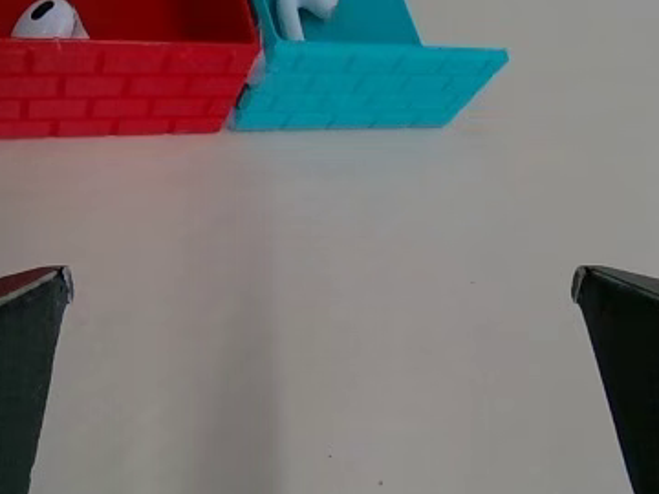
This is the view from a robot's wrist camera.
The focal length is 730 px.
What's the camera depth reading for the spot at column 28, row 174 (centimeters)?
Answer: 18.5 centimeters
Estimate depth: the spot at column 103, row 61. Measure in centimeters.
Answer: 17.4 centimeters
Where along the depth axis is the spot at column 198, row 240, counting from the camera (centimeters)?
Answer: 19.9 centimeters
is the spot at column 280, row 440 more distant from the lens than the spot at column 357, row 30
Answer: no
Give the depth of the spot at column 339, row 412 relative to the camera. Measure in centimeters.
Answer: 19.4 centimeters
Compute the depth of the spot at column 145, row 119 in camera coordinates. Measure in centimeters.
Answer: 19.9 centimeters
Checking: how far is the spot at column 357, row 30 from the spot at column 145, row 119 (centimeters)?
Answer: 9.7 centimeters
